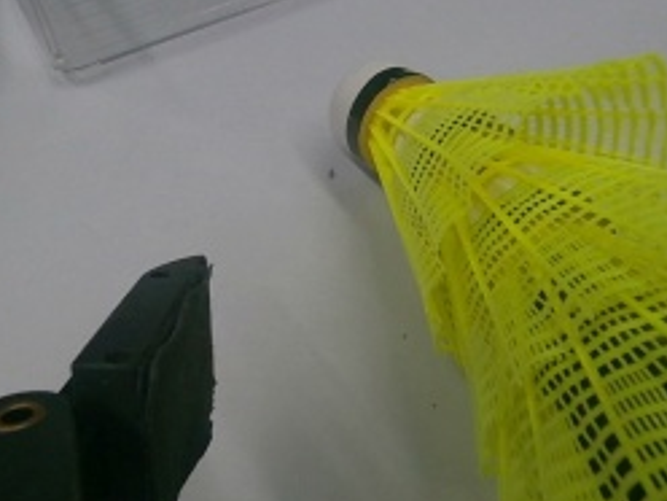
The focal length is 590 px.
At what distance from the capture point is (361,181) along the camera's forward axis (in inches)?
6.33

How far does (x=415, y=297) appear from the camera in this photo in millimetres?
139

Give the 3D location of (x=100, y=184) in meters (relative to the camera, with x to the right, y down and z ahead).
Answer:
(-0.066, -0.019, 0.165)

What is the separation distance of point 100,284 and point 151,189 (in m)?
0.032

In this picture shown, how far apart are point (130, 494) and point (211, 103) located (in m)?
0.139

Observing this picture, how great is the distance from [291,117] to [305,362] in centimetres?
8.0

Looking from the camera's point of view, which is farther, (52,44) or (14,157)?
(52,44)

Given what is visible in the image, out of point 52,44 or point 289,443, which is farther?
point 52,44

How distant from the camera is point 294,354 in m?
0.131

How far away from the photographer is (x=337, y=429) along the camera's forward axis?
0.397ft

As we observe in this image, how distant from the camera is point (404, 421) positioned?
0.122 m

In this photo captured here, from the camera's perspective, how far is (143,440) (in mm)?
63

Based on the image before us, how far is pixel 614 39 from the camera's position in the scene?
7.57 inches

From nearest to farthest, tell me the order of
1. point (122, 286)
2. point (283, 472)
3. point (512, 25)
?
point (283, 472), point (122, 286), point (512, 25)

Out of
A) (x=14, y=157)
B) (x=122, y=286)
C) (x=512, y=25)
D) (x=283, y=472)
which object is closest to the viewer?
(x=283, y=472)

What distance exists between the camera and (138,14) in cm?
20.9

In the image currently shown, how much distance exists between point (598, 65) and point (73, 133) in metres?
0.162

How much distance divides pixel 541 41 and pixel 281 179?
101 millimetres

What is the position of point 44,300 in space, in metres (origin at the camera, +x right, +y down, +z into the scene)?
(-0.072, 0.012, 0.143)

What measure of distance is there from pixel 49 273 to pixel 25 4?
132 mm

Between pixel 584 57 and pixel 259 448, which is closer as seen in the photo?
pixel 259 448

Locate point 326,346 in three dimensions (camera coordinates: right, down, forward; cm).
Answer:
(-0.2, 2.2, 13.2)

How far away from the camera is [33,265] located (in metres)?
0.149
